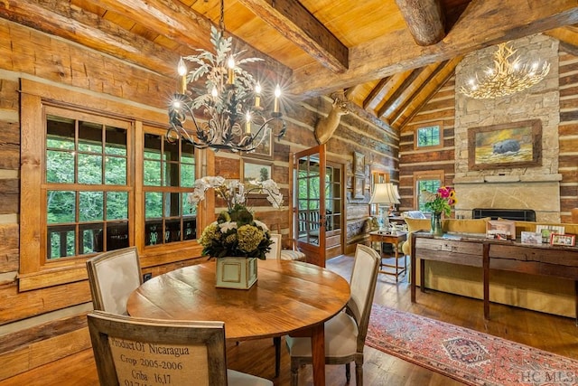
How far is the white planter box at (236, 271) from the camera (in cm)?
154.7
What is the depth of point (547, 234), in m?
2.692
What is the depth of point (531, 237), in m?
2.676
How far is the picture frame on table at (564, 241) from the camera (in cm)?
252.7
